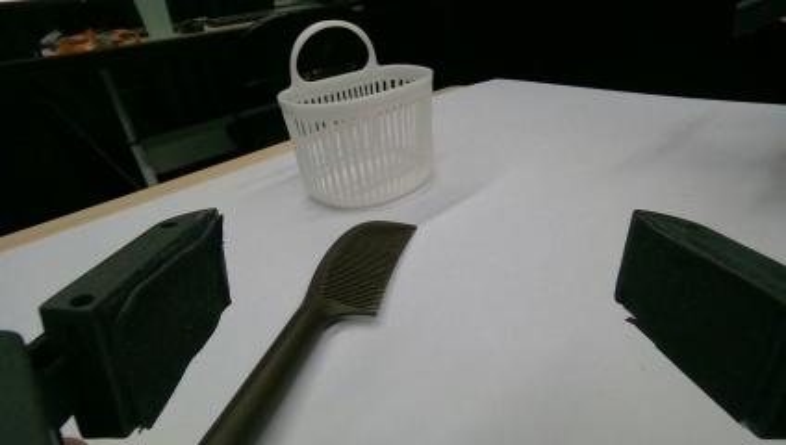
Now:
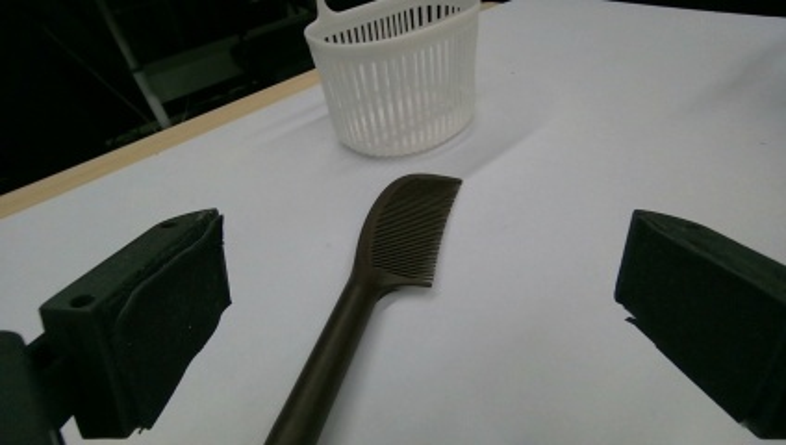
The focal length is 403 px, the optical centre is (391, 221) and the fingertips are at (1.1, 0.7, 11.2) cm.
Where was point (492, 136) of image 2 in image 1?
[447, 191]
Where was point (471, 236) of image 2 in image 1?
[420, 272]
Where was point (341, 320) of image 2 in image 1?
[284, 344]
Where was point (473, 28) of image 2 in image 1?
[427, 95]
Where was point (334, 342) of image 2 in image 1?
[276, 363]
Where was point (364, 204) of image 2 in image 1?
[323, 247]
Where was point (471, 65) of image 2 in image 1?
[429, 128]
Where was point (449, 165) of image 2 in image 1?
[406, 215]
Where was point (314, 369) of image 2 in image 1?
[251, 388]
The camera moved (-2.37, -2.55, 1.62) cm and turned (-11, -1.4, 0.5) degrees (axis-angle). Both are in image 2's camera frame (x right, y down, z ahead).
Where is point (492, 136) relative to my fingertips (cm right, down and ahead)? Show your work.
In image 1: (447, 191)
Lens distortion: small
With the camera's turn undone = (447, 191) rotated by (11, 1.4, -0.5) degrees = (459, 110)
Disparity in x = 459 − 492 = -33 px
Pixels from centre = 459 − 391 = 68 px
Depth = (focal length × move right − pixels from centre × move ahead) / disparity = (403 × (-2.37) − 68 × 1.62) / (-33) = (-955.11 − 110.16) / (-33) = -1065.27 / (-33) = 32.3 cm
Right of the camera = (x − centre x) × depth / focal length = (492 − 391) × 32.3 / 403 = 8.1 cm
Down from the camera = (y − centre y) × depth / focal length = (136 − 221) × 32.3 / 403 = -6.8 cm
Offset = (right, down, depth) − fingertips = (8.1, -6.8, 32.3) − (1.1, 0.7, 11.2) = (7.0, -7.5, 21.1) cm
Between the fingers? no
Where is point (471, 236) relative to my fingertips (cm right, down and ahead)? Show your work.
In image 1: (420, 272)
Lens distortion: small
With the camera's turn undone = (420, 272) rotated by (11, 1.4, -0.5) degrees = (430, 194)
Disparity in y = 194 − 236 = -42 px
Pixels from centre = 194 − 221 = -27 px
Depth = (focal length × move down − pixels from centre × move ahead) / disparity = (403 × (-2.55) − (-27) × 1.62) / (-42) = (-1027.65 − (-43.74)) / (-42) = -983.91 / (-42) = 23.4 cm
Right of the camera = (x − centre x) × depth / focal length = (471 − 391) × 23.4 / 403 = 4.6 cm
Down from the camera = (y − centre y) × depth / focal length = (236 − 221) × 23.4 / 403 = 0.9 cm
Offset = (right, down, depth) − fingertips = (4.6, 0.9, 23.4) − (1.1, 0.7, 11.2) = (3.5, 0.2, 12.2) cm
Between the fingers? no
